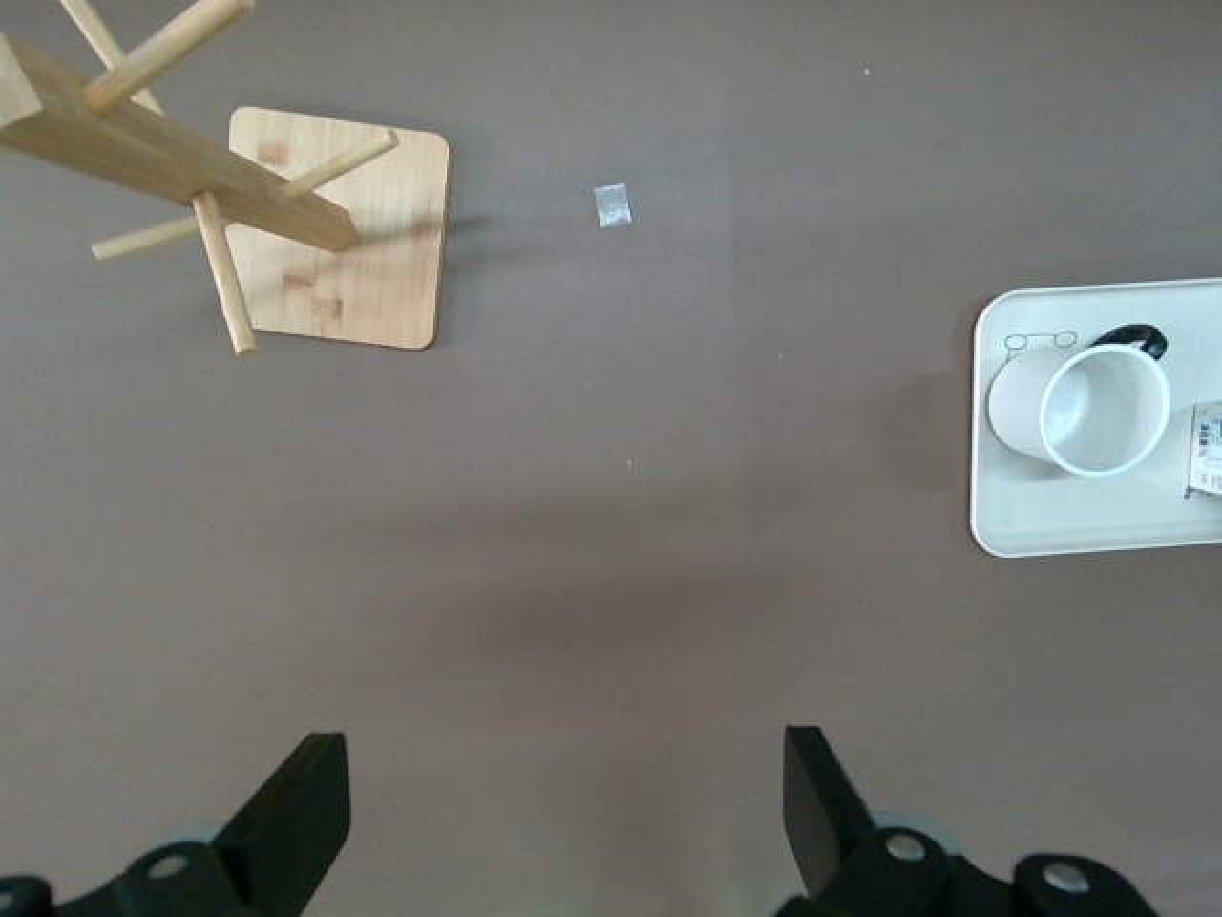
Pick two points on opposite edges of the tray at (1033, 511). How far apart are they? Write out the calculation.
Physical size ≈ 21.9 cm
Edges: (1095, 287), (1095, 551)
Apparent size = 551 − 287 = 264 px
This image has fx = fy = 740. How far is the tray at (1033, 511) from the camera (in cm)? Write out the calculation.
Depth = focal length × physical size / apparent size = 740 × 21.9 / 264 = 61.4 cm
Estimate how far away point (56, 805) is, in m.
0.64
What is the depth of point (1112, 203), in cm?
57.6
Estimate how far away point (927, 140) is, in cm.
56.4
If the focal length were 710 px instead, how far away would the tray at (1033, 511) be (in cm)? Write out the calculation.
Depth = focal length × physical size / apparent size = 710 × 21.9 / 264 = 58.9 cm
